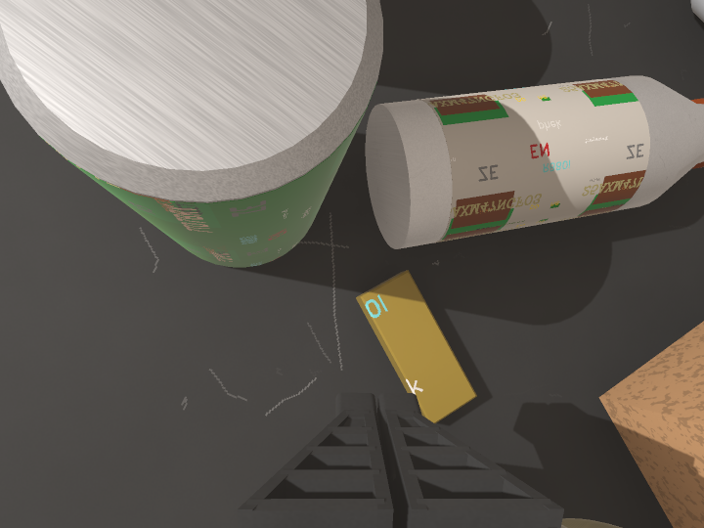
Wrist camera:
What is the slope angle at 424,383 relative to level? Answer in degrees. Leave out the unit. 0
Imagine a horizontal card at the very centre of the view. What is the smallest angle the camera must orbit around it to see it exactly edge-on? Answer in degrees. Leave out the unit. 78
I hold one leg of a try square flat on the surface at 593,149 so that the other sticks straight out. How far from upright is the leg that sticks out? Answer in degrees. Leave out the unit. 15
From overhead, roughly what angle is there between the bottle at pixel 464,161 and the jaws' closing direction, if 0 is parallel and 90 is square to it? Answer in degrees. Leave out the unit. 12
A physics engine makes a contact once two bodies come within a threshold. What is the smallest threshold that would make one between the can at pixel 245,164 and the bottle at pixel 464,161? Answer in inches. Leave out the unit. 0.9
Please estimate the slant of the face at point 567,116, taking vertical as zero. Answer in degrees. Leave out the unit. 77
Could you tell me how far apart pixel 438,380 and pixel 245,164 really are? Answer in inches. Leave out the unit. 5.6
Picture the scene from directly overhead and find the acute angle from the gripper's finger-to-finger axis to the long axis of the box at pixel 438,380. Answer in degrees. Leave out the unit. 60
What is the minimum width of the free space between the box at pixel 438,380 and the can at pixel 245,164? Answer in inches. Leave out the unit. 1.3
